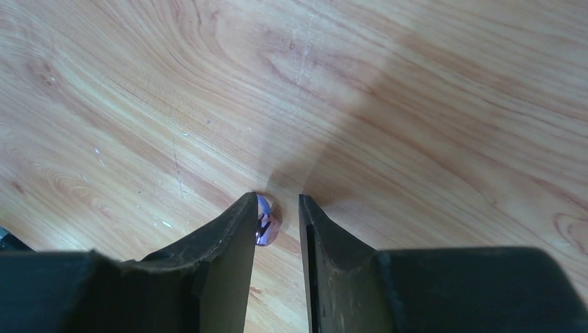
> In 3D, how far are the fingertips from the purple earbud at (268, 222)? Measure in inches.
0.7 inches.
